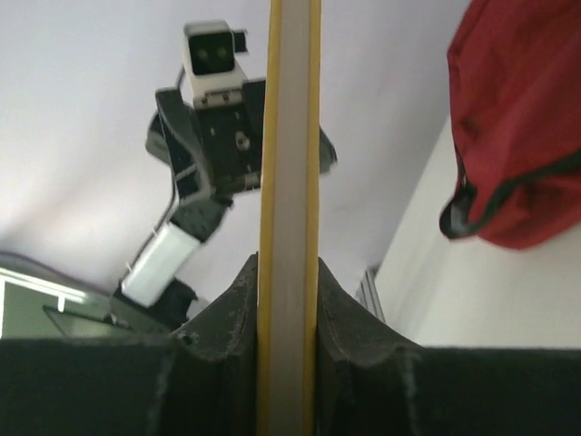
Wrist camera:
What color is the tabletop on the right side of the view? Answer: White or off-white
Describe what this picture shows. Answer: A dark gripper holds a long, flat object with yellowish edges upright in front of the camera, with a red fabric item with black trim on a pale surface to the right and a blurry robot arm in the background on the left.
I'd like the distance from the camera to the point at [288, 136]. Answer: approx. 9.6 centimeters
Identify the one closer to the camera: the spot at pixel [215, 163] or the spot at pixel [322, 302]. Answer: the spot at pixel [322, 302]
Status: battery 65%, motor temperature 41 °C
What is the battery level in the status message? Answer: 65%
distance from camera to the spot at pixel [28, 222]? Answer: approx. 94.8 centimeters
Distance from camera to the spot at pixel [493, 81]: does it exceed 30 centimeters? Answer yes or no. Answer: yes
